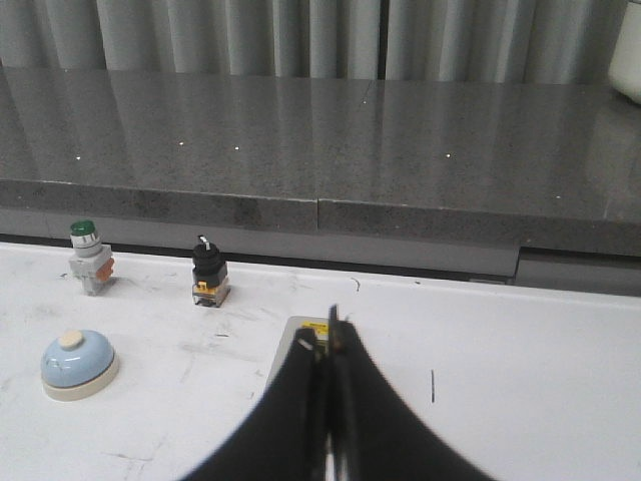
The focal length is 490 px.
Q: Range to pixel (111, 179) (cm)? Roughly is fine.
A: around 60 centimeters
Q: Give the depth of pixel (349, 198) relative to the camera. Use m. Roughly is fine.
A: around 0.55 meters
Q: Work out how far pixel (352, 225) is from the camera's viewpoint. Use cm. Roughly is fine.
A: around 55 centimeters
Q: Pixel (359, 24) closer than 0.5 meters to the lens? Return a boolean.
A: false
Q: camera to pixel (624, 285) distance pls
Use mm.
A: around 544 millimeters
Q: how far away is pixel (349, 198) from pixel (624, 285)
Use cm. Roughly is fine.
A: around 31 centimeters
